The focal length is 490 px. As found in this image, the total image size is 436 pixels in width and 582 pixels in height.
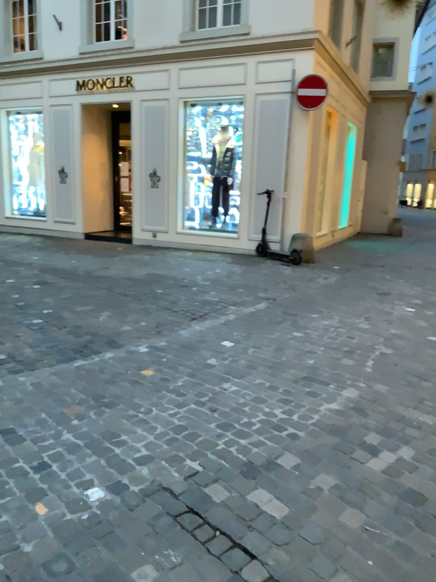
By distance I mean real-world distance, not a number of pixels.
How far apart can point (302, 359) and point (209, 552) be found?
211 centimetres

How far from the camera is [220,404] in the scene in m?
2.91

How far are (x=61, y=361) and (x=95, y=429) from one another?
116 cm

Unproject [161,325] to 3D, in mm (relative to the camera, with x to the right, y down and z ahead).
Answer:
(-527, 381, 4574)

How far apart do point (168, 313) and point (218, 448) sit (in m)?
2.64

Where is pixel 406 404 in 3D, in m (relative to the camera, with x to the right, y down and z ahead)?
(1.16, 0.73, 2.96)

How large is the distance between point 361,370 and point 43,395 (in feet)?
7.11

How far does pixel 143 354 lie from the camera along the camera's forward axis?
3.78 meters

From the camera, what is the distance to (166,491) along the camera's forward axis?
2.08 meters

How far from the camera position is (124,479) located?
84.8 inches

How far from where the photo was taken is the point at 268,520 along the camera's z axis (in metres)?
1.94

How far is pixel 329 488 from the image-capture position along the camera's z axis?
214 cm

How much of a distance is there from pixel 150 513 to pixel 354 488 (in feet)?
2.96

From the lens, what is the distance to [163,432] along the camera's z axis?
2.57 m

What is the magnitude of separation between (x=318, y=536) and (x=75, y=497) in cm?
100

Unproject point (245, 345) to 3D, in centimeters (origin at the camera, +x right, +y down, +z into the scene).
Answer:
(23, 51, 403)

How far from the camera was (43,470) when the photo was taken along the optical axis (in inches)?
86.7

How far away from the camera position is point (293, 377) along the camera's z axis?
11.0ft
